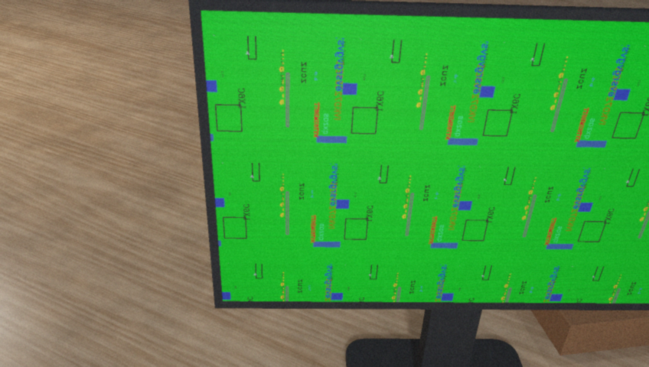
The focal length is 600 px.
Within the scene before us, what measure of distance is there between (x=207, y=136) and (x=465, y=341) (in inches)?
14.67

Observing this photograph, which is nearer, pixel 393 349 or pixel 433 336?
pixel 433 336

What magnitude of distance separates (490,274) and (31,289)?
63.0cm

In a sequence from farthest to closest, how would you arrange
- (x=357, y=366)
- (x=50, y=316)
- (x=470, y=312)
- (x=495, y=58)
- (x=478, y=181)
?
1. (x=50, y=316)
2. (x=357, y=366)
3. (x=470, y=312)
4. (x=478, y=181)
5. (x=495, y=58)

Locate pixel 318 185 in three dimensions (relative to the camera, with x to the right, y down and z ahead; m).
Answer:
(-0.005, 0.002, 0.540)

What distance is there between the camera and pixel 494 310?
0.836 metres

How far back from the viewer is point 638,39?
47.5 cm

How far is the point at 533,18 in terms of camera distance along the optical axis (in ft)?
1.523

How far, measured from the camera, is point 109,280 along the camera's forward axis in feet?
2.827

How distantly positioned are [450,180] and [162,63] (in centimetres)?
121.8

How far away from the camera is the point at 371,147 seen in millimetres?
521

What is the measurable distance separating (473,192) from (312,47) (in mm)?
202

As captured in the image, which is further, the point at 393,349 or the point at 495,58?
the point at 393,349

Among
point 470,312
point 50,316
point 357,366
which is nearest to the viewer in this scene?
point 470,312

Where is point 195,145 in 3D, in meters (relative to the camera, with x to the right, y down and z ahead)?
(-0.262, -0.077, 1.210)

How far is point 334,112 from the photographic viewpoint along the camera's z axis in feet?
1.646

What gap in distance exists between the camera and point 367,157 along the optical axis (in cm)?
52.6

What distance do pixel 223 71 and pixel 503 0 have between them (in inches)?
79.53

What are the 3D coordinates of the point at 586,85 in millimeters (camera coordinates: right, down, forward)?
(218, -82, 495)

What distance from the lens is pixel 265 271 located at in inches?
23.29

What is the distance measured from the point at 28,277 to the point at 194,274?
236mm

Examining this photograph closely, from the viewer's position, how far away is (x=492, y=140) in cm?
52.0

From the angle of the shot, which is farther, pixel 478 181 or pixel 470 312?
pixel 470 312
